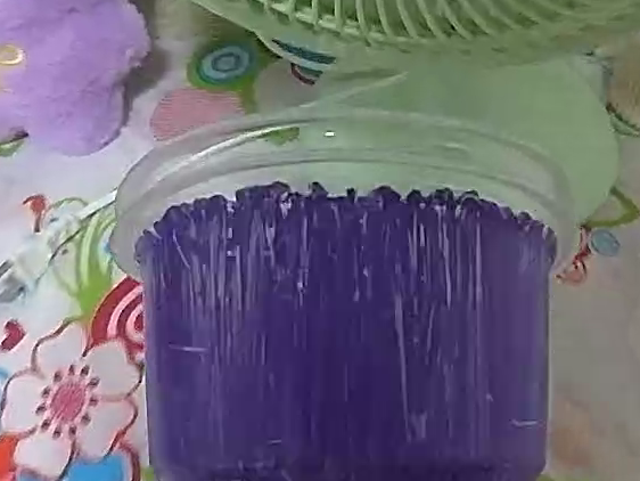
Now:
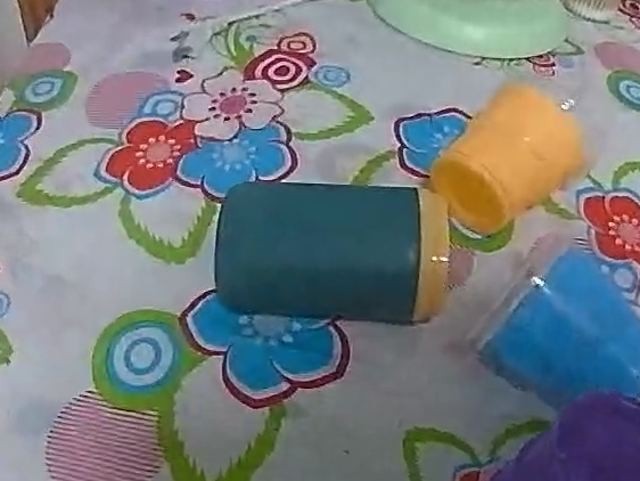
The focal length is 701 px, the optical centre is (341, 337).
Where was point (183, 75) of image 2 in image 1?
[13, 334]
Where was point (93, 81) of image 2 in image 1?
out of view
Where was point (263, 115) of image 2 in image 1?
[105, 429]
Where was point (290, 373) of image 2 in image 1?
out of view
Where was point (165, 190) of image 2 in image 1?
out of view
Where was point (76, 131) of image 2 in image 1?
out of view
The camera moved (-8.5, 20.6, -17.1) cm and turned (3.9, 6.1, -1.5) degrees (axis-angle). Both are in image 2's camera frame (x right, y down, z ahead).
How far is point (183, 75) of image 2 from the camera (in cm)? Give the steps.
Match in image 1: (13, 334)
Lens distortion: too large to triangulate
Depth by eye ~ 47.6 cm
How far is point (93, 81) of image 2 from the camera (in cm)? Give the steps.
Match in image 1: out of view, so can't triangulate
Depth by eye ~ 46.7 cm
